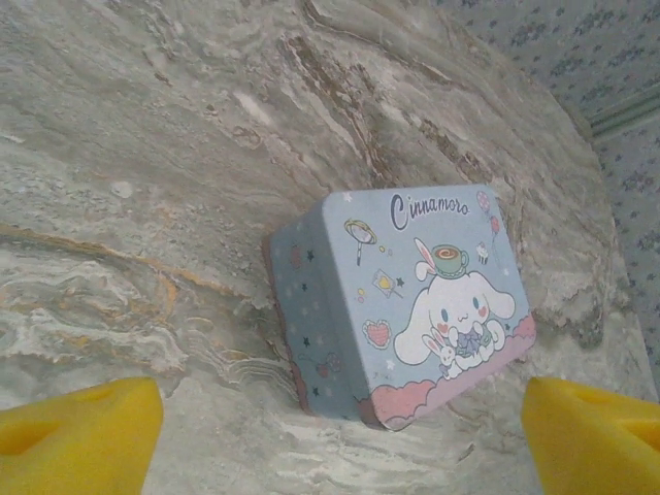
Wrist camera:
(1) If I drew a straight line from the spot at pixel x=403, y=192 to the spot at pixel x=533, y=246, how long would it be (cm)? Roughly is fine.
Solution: 32
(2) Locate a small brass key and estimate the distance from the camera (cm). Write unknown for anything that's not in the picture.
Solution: unknown
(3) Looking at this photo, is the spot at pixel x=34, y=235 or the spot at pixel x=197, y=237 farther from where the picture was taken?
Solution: spot at pixel x=197, y=237
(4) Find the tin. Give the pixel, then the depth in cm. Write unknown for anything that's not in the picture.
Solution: x=413, y=310, 23 centimetres
